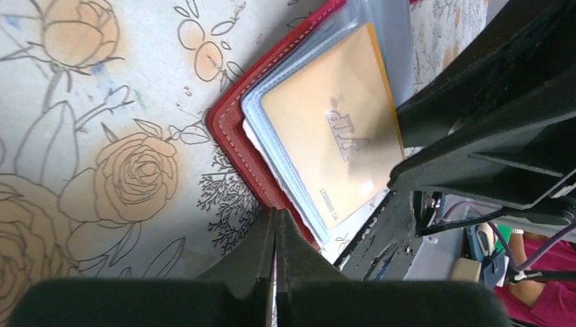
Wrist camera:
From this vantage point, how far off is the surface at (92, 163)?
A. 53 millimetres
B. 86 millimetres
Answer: B
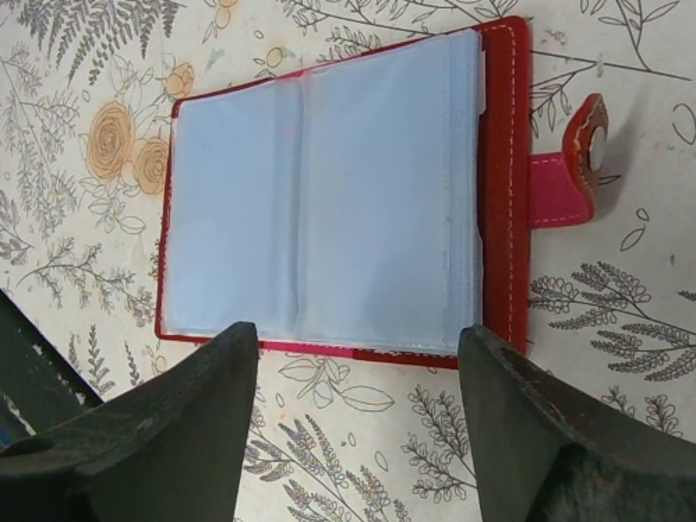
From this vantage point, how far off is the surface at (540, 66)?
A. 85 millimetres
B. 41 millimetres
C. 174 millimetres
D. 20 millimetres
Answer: C
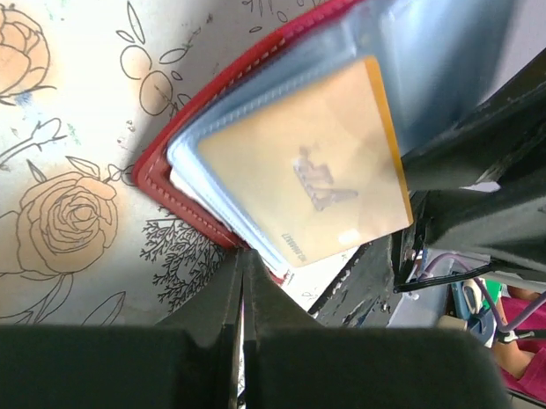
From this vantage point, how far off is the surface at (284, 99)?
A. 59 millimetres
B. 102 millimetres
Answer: B
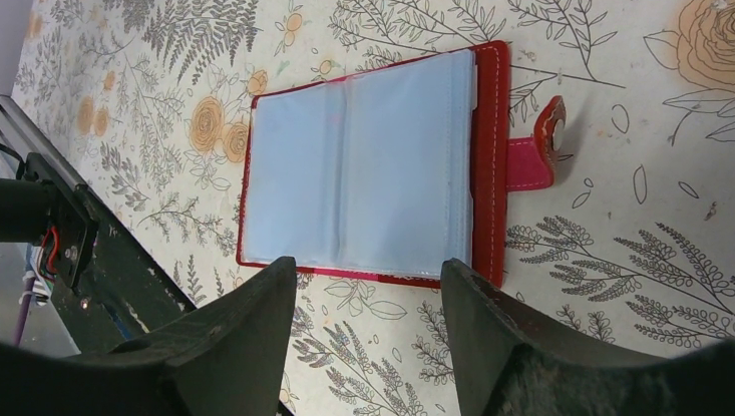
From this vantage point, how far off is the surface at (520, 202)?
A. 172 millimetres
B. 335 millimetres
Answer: A
